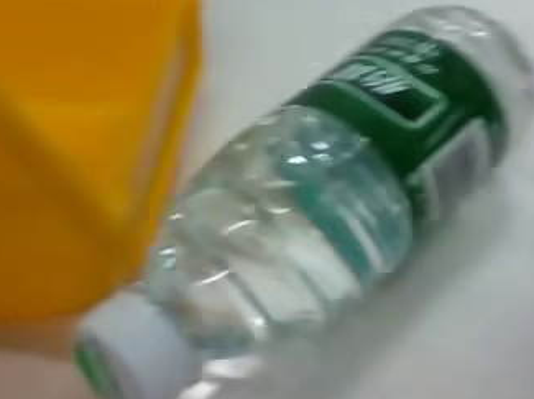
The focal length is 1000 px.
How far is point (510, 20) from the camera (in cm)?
42.8
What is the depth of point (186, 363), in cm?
26.3
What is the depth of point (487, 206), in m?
0.342
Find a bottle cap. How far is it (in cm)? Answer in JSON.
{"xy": [133, 355], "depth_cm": 25.4}
